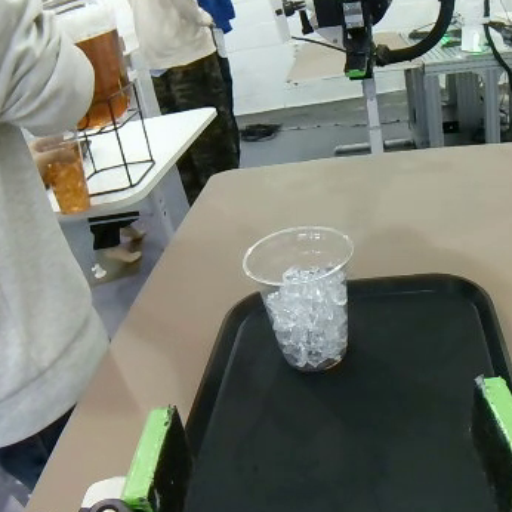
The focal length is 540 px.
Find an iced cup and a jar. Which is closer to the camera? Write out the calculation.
Iced cup: at (298, 264), depth ≈ 47.2 cm
Jar: at (88, 19), depth ≈ 82.4 cm
Depths: 47.2 < 82.4
Closer: iced cup
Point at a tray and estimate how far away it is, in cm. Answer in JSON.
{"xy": [341, 471], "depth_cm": 36.9}
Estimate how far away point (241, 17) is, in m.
3.63
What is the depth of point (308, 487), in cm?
36.0
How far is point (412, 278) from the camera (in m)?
0.55
